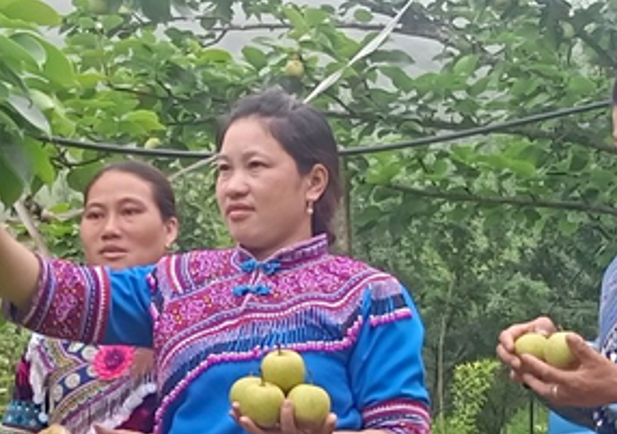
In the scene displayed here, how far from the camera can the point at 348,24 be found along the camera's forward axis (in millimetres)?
4056

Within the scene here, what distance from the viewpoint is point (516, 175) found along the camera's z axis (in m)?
4.23

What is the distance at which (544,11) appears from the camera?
157 inches

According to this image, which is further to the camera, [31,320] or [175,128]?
[175,128]

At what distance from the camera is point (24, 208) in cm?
194

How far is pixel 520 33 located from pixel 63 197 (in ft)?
4.73

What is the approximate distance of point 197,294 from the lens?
6.17 feet

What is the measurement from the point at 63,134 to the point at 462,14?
2.93m

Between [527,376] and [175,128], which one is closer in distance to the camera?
[527,376]

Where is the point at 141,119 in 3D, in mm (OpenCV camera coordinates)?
(-283, -165, 2545)

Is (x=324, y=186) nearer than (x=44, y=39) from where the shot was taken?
No

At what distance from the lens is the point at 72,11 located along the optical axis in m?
3.58

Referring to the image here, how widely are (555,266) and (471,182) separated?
614 centimetres

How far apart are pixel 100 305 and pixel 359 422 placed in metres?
0.36

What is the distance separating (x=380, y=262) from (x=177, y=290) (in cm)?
754

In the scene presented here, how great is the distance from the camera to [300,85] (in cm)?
358

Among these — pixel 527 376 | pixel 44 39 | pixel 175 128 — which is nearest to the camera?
pixel 44 39

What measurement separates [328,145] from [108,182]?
0.50 m

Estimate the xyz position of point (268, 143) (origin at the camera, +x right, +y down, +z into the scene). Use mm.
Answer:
(-49, -90, 1856)

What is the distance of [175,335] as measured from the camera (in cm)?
187

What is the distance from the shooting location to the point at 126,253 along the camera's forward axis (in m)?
2.25

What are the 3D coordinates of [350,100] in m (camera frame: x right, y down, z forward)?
(0.11, -0.31, 4.04)

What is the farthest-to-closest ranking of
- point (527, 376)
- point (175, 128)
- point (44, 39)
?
point (175, 128), point (527, 376), point (44, 39)
